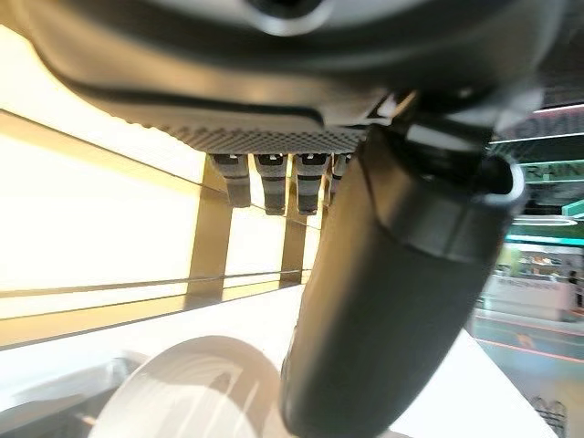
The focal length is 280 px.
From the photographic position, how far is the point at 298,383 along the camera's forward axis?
0.249ft

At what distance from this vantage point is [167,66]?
0.150ft

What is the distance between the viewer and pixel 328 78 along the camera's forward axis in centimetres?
4.7

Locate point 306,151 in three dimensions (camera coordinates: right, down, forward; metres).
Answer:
(0.000, -0.025, 0.086)

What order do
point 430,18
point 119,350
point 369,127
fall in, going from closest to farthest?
point 430,18 → point 369,127 → point 119,350

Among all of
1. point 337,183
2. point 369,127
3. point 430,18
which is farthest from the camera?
point 337,183

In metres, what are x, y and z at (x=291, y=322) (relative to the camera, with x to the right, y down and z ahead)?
(-0.025, 0.172, 0.523)

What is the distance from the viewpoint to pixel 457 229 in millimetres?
53

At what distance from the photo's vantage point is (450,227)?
5.3 centimetres

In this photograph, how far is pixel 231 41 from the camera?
4.2 cm

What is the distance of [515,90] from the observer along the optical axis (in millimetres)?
50

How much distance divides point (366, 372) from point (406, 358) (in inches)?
0.41

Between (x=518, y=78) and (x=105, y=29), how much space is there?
6.7cm

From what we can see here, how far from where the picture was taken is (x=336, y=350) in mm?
67

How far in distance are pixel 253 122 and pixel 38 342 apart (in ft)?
1.18

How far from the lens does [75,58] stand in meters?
0.04

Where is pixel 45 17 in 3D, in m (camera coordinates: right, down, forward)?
(-0.038, -0.032, 0.040)

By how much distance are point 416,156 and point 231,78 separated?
0.120 feet

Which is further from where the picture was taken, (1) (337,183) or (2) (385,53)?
(1) (337,183)

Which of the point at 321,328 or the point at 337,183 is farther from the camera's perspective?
the point at 337,183

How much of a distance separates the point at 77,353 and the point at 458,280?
14.91 inches
